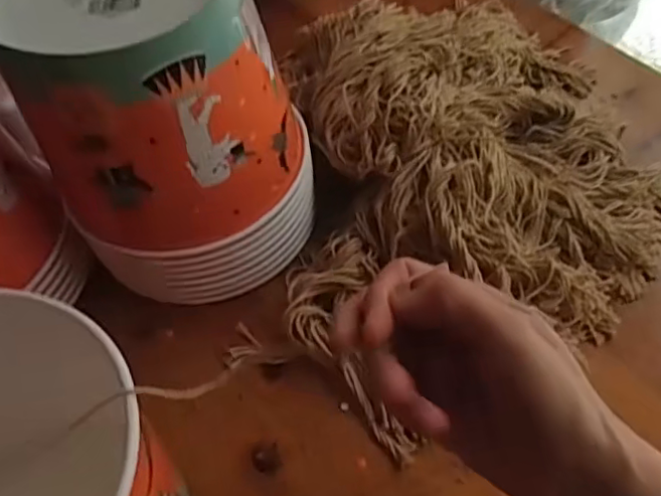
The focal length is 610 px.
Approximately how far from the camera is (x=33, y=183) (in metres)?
0.392

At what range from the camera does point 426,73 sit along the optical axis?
451 mm

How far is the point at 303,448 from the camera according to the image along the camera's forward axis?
1.205 ft

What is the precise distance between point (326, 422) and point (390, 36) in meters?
0.293

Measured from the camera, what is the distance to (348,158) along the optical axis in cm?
42.9

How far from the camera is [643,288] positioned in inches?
15.61

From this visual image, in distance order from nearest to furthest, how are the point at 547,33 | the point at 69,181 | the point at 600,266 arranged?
1. the point at 69,181
2. the point at 600,266
3. the point at 547,33

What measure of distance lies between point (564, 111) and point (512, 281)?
0.172 meters

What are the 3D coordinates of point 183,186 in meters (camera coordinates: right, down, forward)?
(-0.079, -0.033, 0.347)

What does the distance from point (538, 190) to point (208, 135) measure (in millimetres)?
214

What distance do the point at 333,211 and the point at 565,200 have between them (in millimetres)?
166

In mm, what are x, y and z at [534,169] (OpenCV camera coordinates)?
(142, -54, 412)

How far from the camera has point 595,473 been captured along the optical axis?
0.226 meters

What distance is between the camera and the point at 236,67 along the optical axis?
327mm

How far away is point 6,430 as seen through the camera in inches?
14.25

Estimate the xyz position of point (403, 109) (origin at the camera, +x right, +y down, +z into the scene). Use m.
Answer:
(0.051, -0.094, 0.416)

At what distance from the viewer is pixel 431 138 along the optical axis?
41.3 cm

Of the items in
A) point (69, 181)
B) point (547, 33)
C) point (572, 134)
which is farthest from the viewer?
point (547, 33)

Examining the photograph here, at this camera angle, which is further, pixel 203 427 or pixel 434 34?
pixel 434 34

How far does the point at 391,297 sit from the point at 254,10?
19.0cm

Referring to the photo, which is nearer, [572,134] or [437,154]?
[437,154]

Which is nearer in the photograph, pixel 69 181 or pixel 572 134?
pixel 69 181

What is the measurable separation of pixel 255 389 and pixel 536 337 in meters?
0.209
